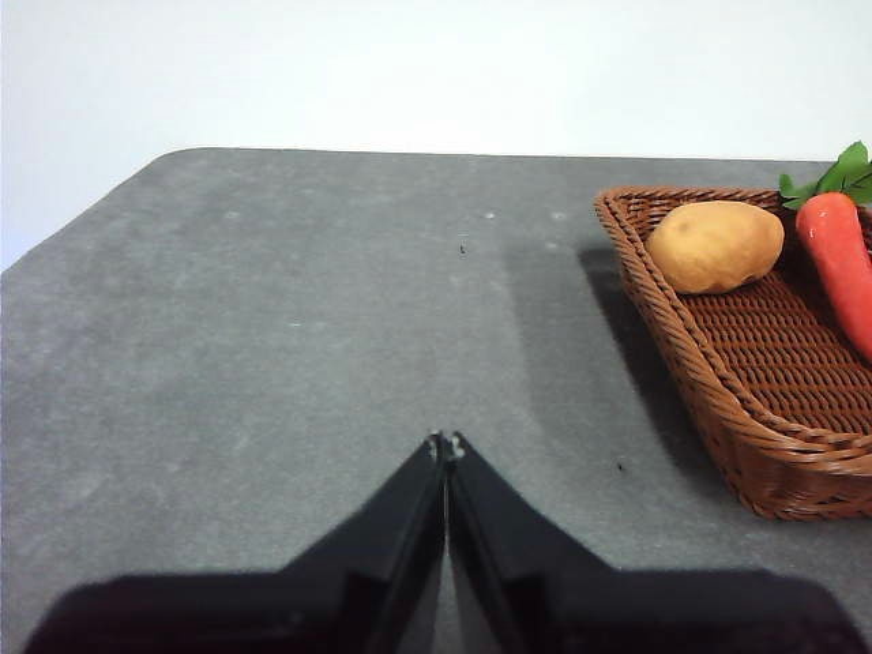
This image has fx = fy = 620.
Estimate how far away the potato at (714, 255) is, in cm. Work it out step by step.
Physical span ≈ 6.2 cm
Endpoints: (714, 200), (714, 293)
Span in the image = 293 − 200 = 93 px
Distance from the camera = focal length × physical span / span in the image = 620 × 6.2 / 93 = 41.3 cm
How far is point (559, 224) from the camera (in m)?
0.557
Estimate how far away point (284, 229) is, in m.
0.525
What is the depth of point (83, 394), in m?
0.332
